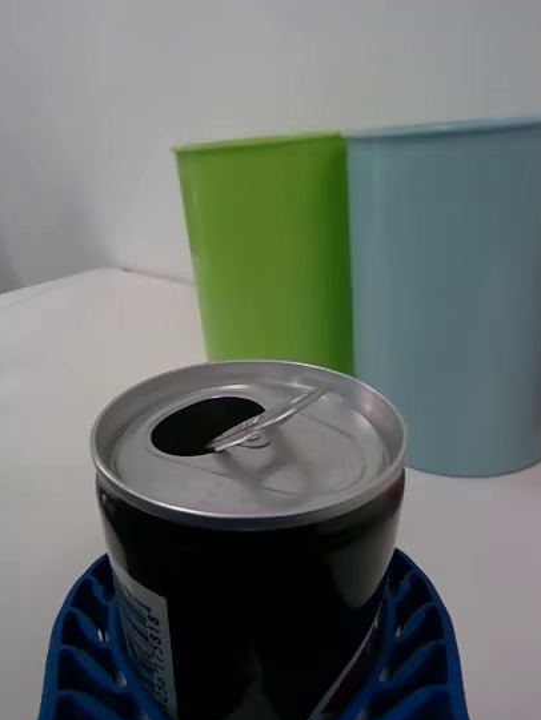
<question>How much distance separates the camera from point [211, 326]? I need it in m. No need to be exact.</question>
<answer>About 0.47 m from the camera.</answer>
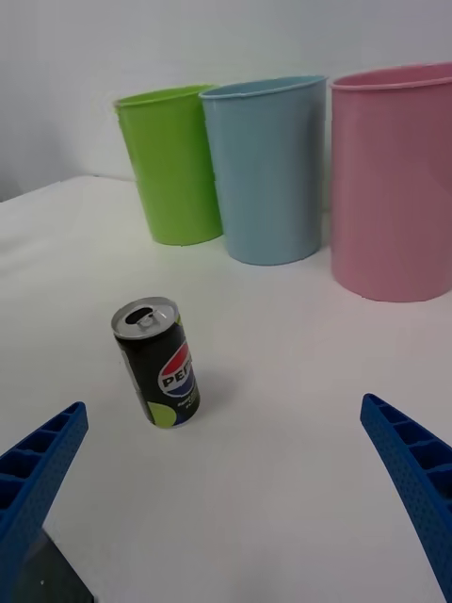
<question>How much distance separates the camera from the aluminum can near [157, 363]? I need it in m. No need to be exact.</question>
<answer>About 0.28 m from the camera.</answer>
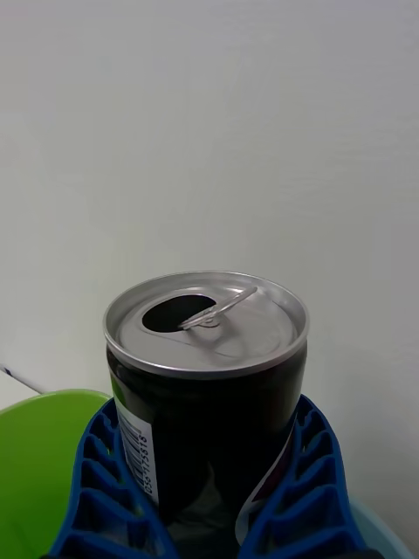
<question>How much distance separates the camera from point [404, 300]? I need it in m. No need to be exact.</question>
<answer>About 0.22 m from the camera.</answer>
